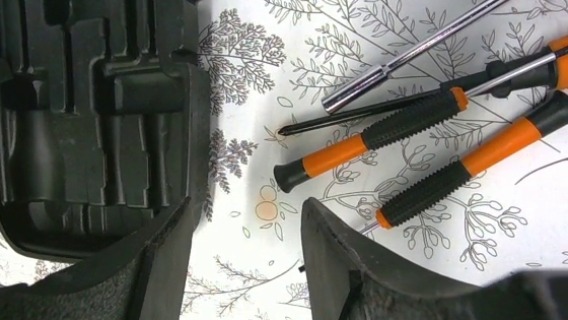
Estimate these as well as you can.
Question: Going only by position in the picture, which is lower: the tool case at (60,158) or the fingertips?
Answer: the fingertips

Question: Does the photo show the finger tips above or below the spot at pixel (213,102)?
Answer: below

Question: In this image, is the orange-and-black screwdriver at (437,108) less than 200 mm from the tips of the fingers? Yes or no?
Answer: yes

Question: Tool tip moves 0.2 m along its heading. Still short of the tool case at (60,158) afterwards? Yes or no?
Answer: no

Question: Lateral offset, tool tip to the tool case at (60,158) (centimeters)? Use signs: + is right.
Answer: -11.8

